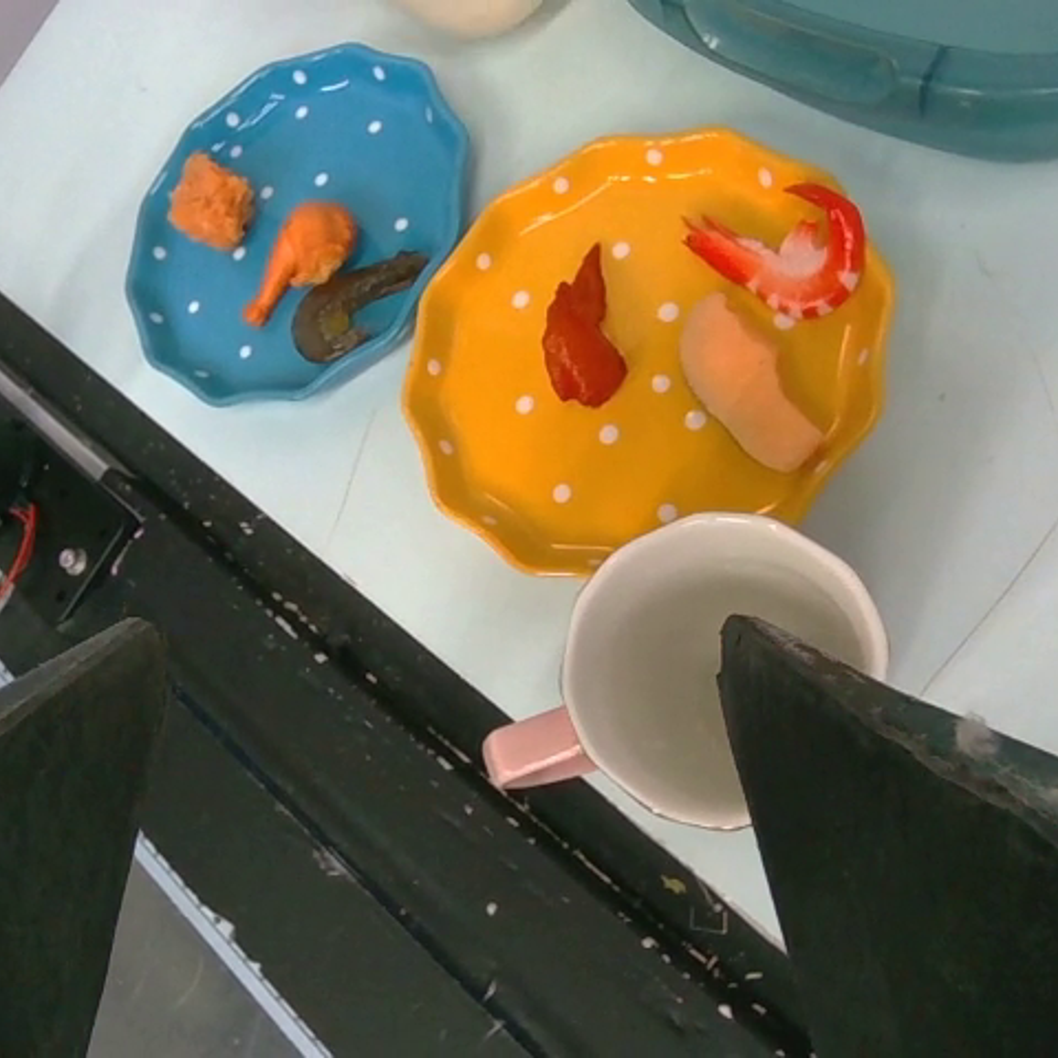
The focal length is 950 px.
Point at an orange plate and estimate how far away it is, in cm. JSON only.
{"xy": [492, 439], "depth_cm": 40.6}
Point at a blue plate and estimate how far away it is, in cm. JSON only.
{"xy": [384, 177], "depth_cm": 46.7}
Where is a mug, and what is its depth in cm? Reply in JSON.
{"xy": [693, 673], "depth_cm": 28.6}
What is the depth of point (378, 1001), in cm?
36.8
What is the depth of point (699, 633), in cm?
28.2
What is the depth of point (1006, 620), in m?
0.319
